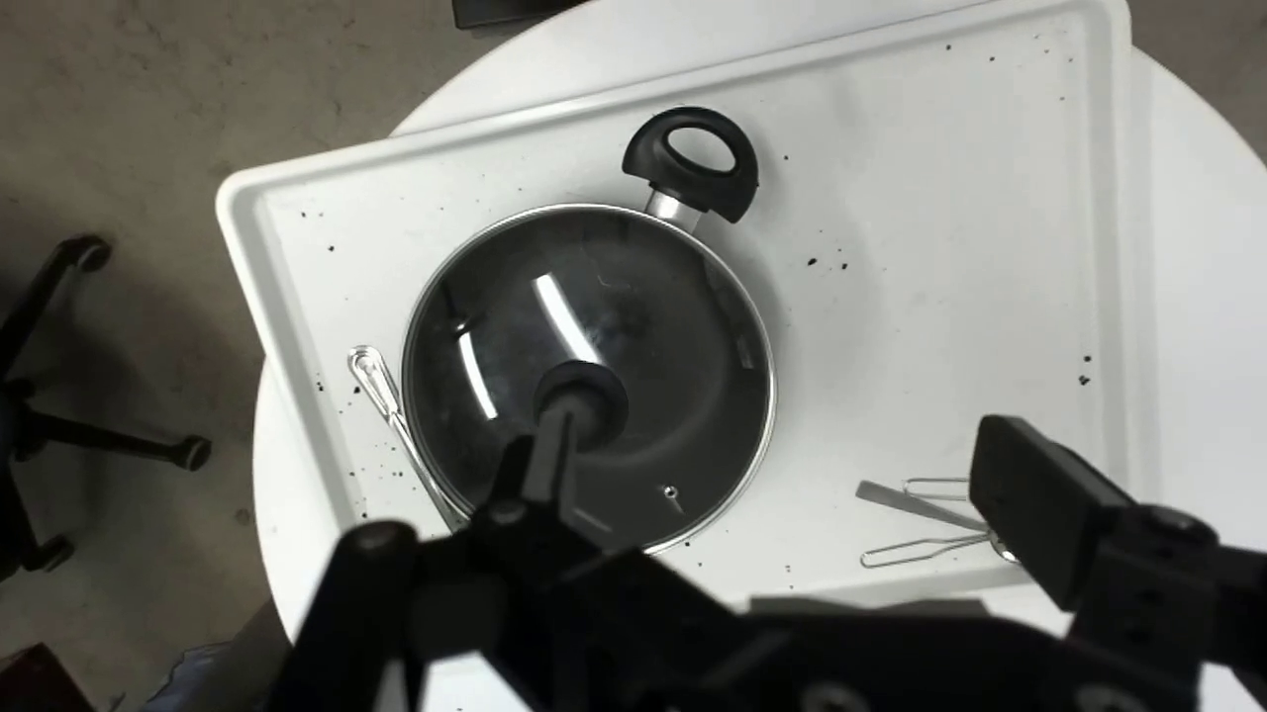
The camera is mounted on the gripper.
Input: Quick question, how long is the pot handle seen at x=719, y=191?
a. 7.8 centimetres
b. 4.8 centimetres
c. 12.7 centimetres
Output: a
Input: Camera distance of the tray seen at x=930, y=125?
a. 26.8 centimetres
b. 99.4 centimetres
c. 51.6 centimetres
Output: c
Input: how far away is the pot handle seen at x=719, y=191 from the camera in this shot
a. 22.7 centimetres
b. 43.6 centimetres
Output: b
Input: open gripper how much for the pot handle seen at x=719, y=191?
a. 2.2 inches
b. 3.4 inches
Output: a
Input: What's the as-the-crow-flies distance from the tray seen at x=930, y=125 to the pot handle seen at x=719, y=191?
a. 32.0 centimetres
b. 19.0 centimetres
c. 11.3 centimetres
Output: b
